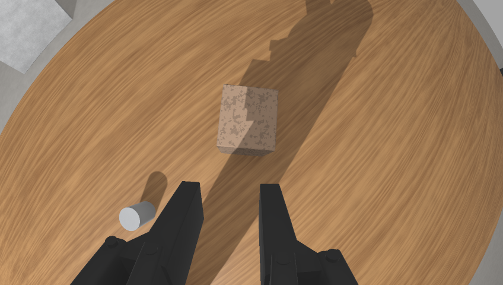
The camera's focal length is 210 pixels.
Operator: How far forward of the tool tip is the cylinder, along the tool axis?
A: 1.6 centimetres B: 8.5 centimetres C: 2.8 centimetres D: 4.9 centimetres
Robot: B
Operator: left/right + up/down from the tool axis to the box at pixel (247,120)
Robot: Right by 0.6 centimetres, up by 1.5 centimetres.
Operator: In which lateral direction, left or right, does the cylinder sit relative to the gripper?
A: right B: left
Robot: B
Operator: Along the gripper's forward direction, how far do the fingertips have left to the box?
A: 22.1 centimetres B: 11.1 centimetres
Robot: B
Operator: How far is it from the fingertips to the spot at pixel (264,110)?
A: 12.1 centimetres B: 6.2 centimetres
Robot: A
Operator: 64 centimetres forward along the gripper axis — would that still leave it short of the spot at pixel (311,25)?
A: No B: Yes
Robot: A
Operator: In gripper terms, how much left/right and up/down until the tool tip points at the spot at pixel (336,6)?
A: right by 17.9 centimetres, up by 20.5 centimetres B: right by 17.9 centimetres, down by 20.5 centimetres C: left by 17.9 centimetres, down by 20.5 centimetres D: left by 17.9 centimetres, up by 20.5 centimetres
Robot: A
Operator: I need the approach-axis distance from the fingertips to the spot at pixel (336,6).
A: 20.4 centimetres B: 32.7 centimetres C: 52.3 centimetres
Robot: B
